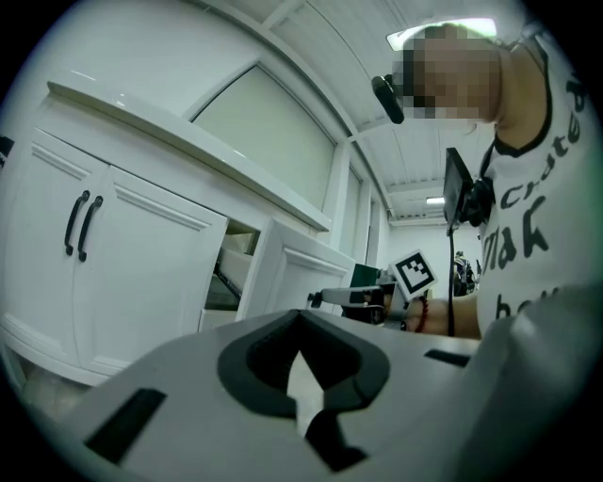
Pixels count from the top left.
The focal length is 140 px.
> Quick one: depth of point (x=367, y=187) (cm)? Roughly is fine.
~255 centimeters
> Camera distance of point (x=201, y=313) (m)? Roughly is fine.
~0.27 meters
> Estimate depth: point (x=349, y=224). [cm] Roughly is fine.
~226 centimeters
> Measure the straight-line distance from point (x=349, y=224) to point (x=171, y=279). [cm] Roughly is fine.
~233 centimeters
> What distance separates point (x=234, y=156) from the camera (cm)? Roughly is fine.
~28 centimeters
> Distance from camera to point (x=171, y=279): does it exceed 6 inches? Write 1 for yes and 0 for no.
1
